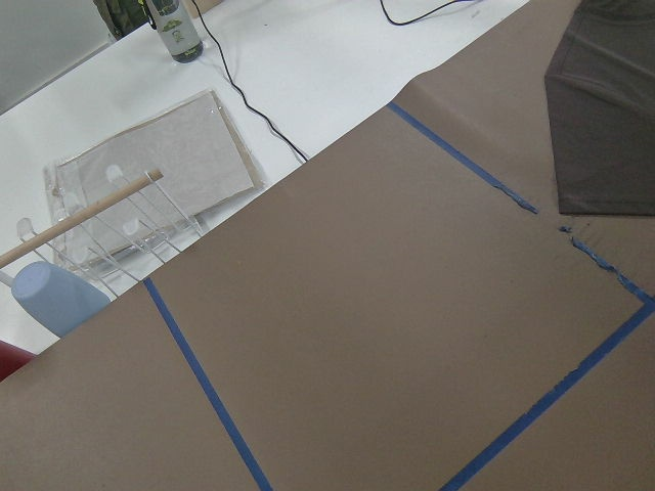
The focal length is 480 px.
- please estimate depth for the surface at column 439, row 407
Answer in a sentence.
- Relative to the camera, the surface at column 439, row 407 sits at a depth of 45.9 centimeters.
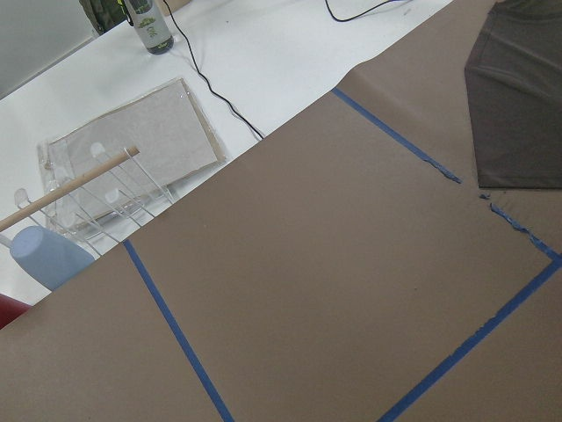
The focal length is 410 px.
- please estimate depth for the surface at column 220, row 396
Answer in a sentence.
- Relative to the camera, the surface at column 220, row 396 sits at a depth of 47.2 centimeters.
